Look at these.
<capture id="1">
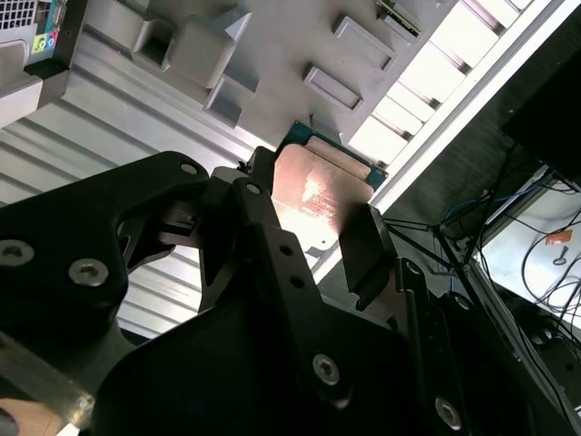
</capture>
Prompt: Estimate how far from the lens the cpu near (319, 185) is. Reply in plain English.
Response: I'd say 14.4 cm.

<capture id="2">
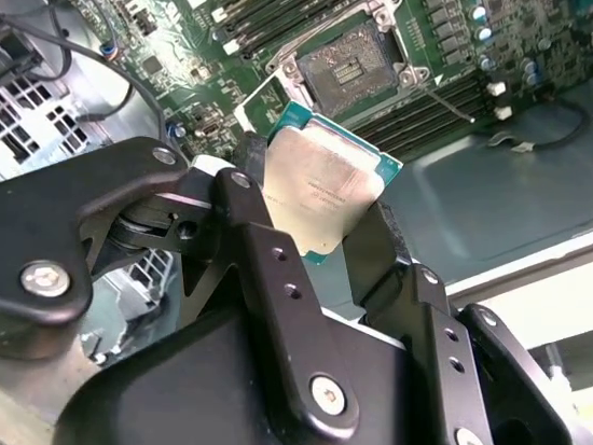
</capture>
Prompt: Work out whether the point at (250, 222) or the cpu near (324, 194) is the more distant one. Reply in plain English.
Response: The more distant is the cpu near (324, 194).

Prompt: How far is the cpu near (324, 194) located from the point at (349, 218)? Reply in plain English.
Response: approx 1.4 cm

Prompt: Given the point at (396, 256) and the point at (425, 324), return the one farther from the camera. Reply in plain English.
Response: The point at (396, 256) is the more distant one.

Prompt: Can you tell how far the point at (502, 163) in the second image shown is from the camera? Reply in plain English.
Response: That's 30.2 cm.

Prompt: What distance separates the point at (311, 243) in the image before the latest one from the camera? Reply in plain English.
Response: About 16.0 cm.

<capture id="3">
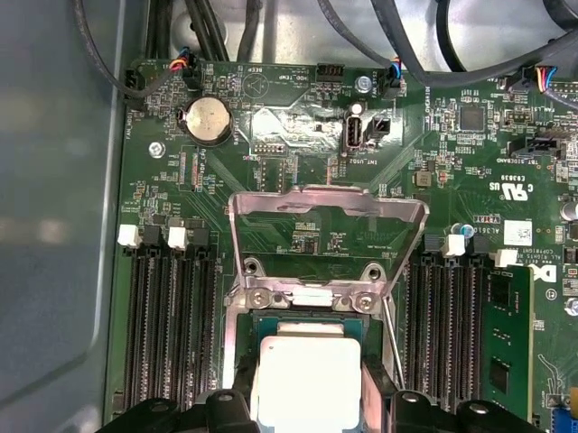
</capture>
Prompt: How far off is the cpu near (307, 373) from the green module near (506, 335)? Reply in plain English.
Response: About 8.1 cm apart.

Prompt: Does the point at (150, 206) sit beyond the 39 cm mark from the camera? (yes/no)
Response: no

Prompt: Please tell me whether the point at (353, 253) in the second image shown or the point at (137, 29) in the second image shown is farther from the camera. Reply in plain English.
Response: The point at (137, 29) in the second image shown is the farther one.

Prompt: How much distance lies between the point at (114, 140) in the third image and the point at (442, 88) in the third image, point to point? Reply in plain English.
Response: About 15.4 cm apart.

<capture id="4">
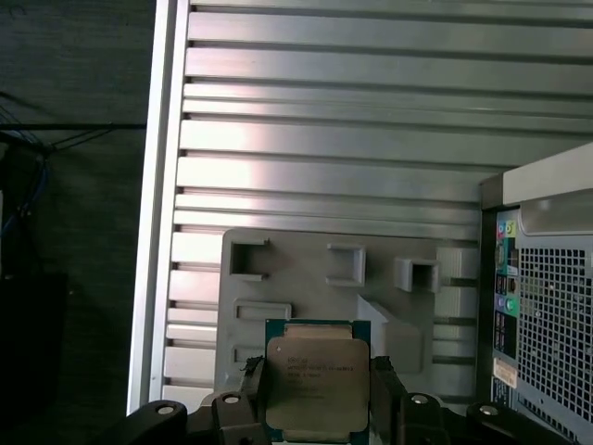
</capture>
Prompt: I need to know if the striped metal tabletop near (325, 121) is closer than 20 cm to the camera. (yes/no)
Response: no

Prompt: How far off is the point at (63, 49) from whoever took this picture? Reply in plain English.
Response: 129.6 cm or so.

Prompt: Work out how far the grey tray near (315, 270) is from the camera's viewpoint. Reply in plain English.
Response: Roughly 37.4 cm.

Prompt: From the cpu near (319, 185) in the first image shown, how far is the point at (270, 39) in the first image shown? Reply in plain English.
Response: Around 22.5 cm.

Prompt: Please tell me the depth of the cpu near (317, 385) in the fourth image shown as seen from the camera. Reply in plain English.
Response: The cpu near (317, 385) in the fourth image shown sits about 15.2 cm away.

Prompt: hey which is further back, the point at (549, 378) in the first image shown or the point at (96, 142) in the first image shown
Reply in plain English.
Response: I'd go with the point at (549, 378) in the first image shown.

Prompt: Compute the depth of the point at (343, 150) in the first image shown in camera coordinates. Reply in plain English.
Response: That's 13.9 cm.

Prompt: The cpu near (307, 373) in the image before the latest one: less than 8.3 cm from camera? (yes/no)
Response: no

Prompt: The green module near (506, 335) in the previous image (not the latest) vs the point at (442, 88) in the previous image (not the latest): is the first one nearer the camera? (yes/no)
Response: yes

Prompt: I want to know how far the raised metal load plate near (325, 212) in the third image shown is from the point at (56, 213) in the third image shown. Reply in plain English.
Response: Around 10.6 cm.

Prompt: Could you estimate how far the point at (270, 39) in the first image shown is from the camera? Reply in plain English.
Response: 31.6 cm, roughly.

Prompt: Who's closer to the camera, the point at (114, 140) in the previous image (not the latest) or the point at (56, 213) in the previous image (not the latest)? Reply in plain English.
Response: The point at (56, 213) in the previous image (not the latest) is in front.

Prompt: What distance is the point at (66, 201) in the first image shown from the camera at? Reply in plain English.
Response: Depth: 7.4 cm.

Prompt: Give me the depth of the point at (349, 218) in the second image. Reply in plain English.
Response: Around 15.4 cm.

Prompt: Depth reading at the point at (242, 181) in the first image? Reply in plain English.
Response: 11.1 cm, roughly.

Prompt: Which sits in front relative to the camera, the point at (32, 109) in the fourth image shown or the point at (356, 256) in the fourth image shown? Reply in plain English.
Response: The point at (356, 256) in the fourth image shown sits closer.

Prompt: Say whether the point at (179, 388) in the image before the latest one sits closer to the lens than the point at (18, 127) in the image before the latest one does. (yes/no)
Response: no

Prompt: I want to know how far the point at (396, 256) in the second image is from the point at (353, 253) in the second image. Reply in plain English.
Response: Around 2.6 cm, point to point.

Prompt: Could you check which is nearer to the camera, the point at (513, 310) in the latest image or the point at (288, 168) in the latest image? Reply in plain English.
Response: The point at (513, 310) in the latest image is closer to the camera.

